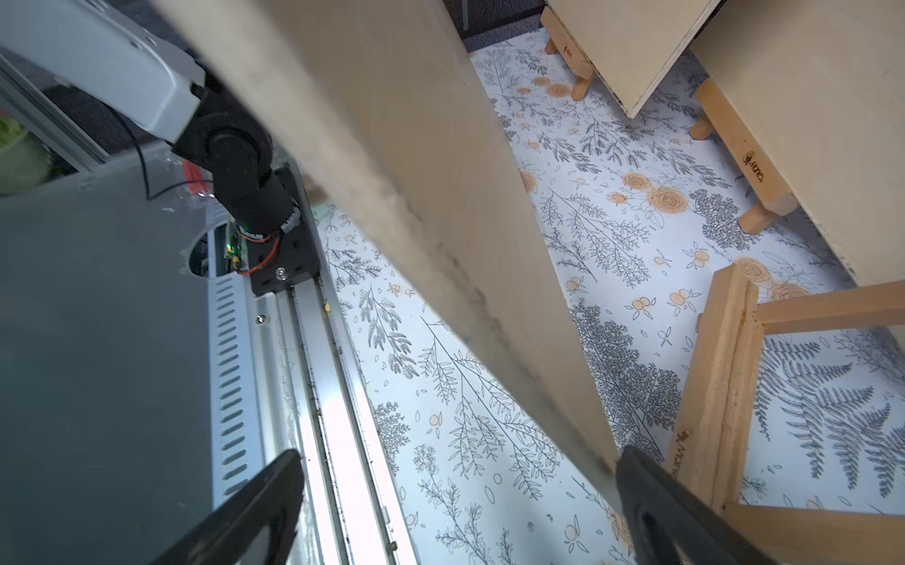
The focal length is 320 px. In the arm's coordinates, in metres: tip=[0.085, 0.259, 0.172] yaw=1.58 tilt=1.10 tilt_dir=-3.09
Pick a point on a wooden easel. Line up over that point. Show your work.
Wooden easel: pixel (802, 536)
Where the gripper would land: (478, 505)
Offset right in the image ~ 0.152 m
Offset up in the image ~ -0.016 m
Image right, in the arm's axes = (cos(yaw), sin(yaw)) = (cos(1.58), sin(1.58)) = (-0.009, 1.000)
Image up, in the arm's axes = (-sin(yaw), cos(yaw)) = (-1.000, -0.009)
Move = offset right * image right + offset up * image up = 0.152 * (-0.009, 1.000) + (-0.016) * (-1.000, -0.009) = (0.015, 0.152) m
Goal = tip + move = (0.085, 0.259) + (0.015, 0.152) = (0.100, 0.411) m
Length of the move = sqrt(0.015**2 + 0.152**2) = 0.153 m
Lined up before moving (within 0.02 m)? 0.153 >= 0.02, so no
